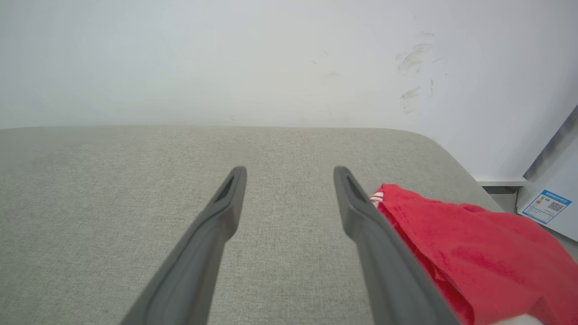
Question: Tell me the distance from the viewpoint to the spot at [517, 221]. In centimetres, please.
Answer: Approx. 24.8 cm

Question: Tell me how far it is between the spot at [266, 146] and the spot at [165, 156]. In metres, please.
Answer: Approx. 0.164 m

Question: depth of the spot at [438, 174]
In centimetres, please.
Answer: Approx. 34.5 cm

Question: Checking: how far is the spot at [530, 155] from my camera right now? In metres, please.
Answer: Approx. 0.678 m

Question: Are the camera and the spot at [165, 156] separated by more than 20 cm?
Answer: Yes

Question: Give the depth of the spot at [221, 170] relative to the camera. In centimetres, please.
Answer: Approx. 32.8 cm

